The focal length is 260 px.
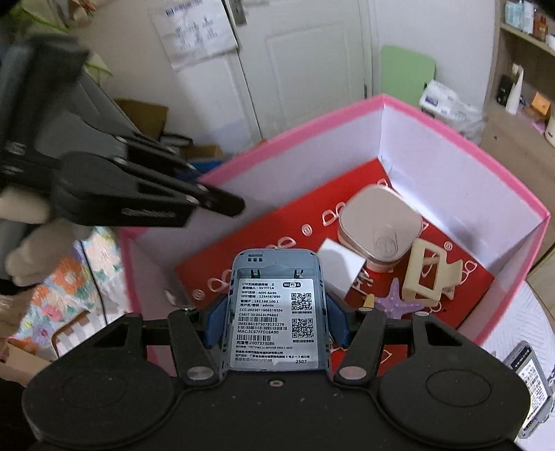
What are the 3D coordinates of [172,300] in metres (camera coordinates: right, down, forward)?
(-0.094, 0.055, 0.218)

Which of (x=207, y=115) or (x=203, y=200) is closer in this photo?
(x=203, y=200)

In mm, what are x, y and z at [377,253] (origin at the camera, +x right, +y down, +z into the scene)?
(90, 12, 218)

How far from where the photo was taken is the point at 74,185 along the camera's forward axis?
9.4 cm

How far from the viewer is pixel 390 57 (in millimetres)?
1125

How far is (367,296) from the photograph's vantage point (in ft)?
0.703

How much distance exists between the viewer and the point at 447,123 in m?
0.884

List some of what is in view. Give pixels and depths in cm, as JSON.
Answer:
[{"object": "grey router", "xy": [274, 312], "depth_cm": 11.9}, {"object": "red liner", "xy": [264, 239], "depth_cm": 25.5}]

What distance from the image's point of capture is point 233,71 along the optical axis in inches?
39.44

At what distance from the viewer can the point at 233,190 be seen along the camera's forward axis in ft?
0.724

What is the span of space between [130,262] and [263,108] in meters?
1.252

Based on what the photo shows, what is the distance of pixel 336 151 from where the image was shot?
10.08 inches

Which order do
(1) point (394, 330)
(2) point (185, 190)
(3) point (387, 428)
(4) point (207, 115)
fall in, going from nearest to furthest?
(3) point (387, 428)
(1) point (394, 330)
(2) point (185, 190)
(4) point (207, 115)

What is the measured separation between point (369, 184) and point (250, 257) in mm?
195

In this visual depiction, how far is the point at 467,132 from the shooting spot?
32.90 inches

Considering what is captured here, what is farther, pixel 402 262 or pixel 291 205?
pixel 291 205

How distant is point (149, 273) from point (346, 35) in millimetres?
1543

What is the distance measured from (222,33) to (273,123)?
578 mm
